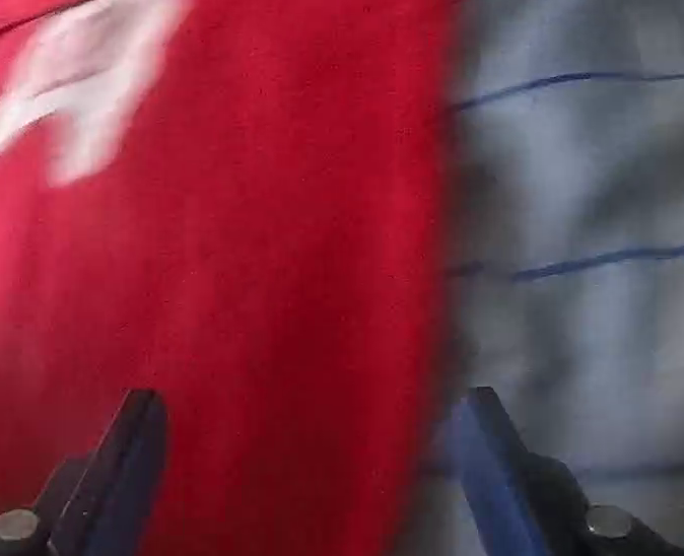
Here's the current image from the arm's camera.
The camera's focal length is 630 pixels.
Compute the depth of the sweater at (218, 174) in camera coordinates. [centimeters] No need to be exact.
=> The depth is 20 cm.
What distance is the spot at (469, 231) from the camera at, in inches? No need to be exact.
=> Its depth is about 6 in.
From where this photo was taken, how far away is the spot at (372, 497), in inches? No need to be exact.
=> It's roughly 6 in from the lens.
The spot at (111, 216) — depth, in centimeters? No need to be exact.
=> It's 21 cm away.
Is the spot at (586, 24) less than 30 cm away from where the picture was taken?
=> yep
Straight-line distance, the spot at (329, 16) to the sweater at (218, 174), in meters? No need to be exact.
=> Somewhere around 0.07 m.
